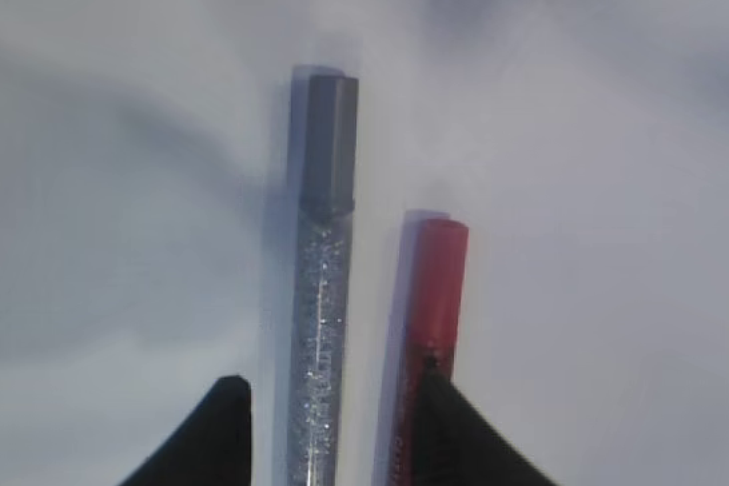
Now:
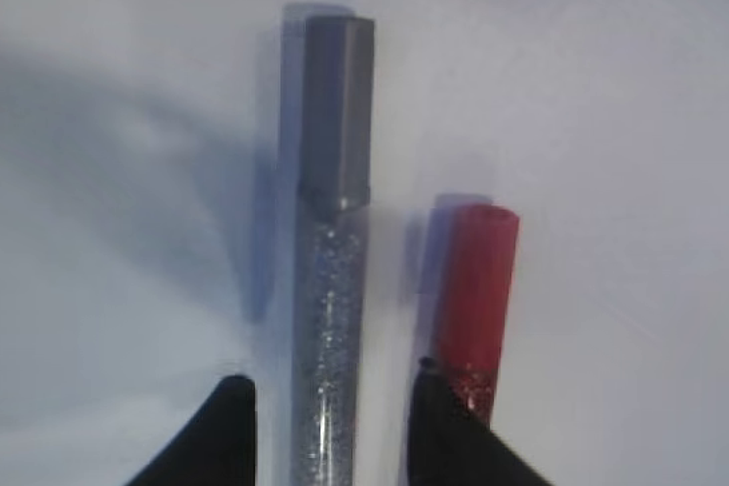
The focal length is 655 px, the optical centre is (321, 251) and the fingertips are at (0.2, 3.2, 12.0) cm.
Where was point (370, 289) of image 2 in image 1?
[354, 280]
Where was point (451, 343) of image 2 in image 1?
[419, 326]
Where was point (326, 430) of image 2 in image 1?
[317, 392]
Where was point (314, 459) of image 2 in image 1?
[306, 417]
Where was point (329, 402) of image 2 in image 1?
[319, 369]
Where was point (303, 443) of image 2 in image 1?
[297, 404]
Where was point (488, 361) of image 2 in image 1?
[446, 340]
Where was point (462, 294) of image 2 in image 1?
[426, 285]
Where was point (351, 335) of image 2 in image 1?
[338, 315]
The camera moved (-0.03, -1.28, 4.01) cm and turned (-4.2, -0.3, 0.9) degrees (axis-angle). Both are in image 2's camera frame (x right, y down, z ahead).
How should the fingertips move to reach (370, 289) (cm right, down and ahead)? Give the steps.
Match in image 1: (354, 280)
Lens distortion: small
With the camera's turn undone = (354, 280) rotated by (4.2, 0.3, -0.9) degrees = (357, 231)
Parallax in y = 231 − 289 = -58 px
Pixels from centre = 231 − 251 = -20 px
Depth = (focal length × move down − pixels from centre × move ahead) ÷ parallax = (655 × (-1.28) − (-20) × 4.01) ÷ (-58) = (-838.4 − (-80.2)) ÷ (-58) = -758.2 ÷ (-58) = 13.1 cm
Right of the camera = (x − centre x) × depth ÷ focal length = (370 − 321) × 13.1 ÷ 655 = 1.0 cm
Down from the camera = (y − centre y) × depth ÷ focal length = (289 − 251) × 13.1 ÷ 655 = 0.8 cm
From the fingertips = (right, down, depth) − fingertips = (1.0, 0.8, 13.1) − (0.2, 3.2, 12.0) = (0.8, -2.4, 1.1) cm
If I closed now, would that point be between the fingertips? no
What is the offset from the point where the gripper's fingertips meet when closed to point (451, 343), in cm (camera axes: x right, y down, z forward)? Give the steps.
Match in image 1: (419, 326)
Lens distortion: small
With the camera's turn undone = (419, 326) rotated by (4.2, 0.3, -0.9) degrees = (423, 276)
Parallax in y = 276 − 343 = -67 px
Pixels from centre = 276 − 251 = 25 px
Depth = (focal length × move down − pixels from centre × move ahead) ÷ parallax = (655 × (-1.28) − 25 × 4.01) ÷ (-67) = (-838.4 − 100.25) ÷ (-67) = -938.65 ÷ (-67) = 14.0 cm
Right of the camera = (x − centre x) × depth ÷ focal length = (451 − 321) × 14.0 ÷ 655 = 2.8 cm
Down from the camera = (y − centre y) × depth ÷ focal length = (343 − 251) × 14.0 ÷ 655 = 2.0 cm
From the fingertips = (right, down, depth) − fingertips = (2.8, 2.0, 14.0) − (0.2, 3.2, 12.0) = (2.6, -1.2, 2.0) cm
If I closed now, would that point be between the fingertips? no
